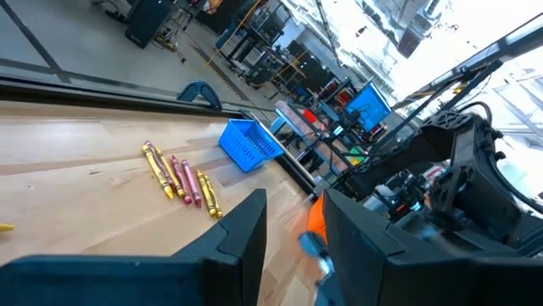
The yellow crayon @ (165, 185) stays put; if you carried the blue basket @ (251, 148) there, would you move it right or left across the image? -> Left
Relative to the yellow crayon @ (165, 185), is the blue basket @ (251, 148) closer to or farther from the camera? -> Farther
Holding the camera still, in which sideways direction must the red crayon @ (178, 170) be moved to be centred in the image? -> Right
